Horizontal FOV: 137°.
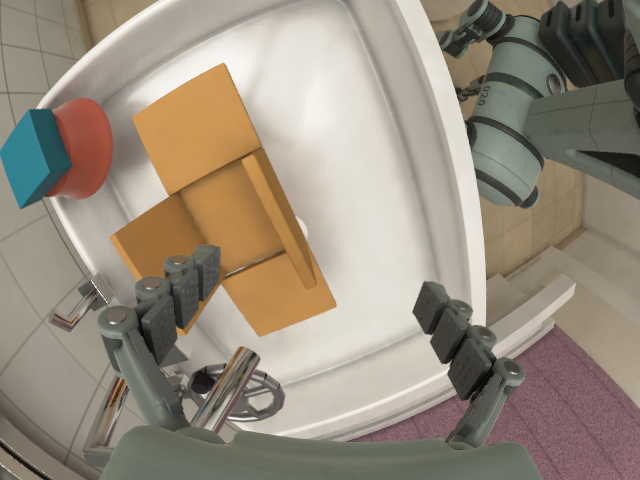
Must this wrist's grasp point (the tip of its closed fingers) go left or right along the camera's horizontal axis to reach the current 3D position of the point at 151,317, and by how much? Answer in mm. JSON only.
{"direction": "left", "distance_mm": 57}

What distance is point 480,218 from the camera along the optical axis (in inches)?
11.77

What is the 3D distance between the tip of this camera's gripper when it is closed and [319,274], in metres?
0.154

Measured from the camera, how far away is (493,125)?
475mm

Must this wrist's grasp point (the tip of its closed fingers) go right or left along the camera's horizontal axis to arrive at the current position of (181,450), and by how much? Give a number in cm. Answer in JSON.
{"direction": "left", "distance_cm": 2.3}

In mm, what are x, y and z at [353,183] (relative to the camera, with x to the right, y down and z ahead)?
(50, -84, 390)

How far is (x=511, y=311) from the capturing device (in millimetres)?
902

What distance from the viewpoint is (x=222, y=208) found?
0.874 feet

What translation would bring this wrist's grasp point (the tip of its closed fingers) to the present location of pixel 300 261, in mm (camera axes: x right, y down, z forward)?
(-15, -8, 49)

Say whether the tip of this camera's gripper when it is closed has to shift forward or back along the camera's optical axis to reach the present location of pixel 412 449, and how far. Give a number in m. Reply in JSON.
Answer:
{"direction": "back", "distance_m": 0.108}

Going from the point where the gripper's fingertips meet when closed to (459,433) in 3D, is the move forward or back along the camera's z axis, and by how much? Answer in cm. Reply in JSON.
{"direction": "back", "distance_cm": 9.1}

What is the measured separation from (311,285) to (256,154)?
0.106 m

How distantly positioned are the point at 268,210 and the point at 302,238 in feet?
0.261

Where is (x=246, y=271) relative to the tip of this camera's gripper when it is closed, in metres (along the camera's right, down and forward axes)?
(-0.082, 0.011, 0.139)

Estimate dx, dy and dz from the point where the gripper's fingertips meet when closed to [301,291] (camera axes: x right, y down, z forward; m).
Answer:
(-0.023, 0.036, 0.159)

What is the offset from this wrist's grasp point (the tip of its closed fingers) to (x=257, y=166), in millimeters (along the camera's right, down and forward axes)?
(-42, -71, 18)

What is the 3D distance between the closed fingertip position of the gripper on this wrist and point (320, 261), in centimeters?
28.5

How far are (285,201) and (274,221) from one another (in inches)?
2.53

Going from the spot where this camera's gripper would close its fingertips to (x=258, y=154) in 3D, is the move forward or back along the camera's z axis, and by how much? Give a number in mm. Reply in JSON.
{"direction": "forward", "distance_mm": 37}

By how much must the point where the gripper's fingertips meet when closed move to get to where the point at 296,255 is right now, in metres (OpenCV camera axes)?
(-0.018, -0.013, 0.046)
